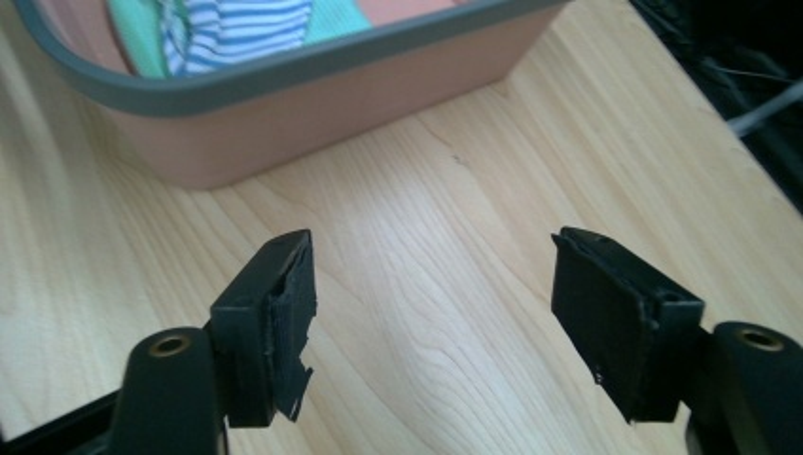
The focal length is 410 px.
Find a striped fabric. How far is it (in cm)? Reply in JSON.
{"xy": [222, 33], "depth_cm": 21.3}
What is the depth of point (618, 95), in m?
0.32
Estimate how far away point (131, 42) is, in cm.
21.4
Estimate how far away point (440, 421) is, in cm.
19.7
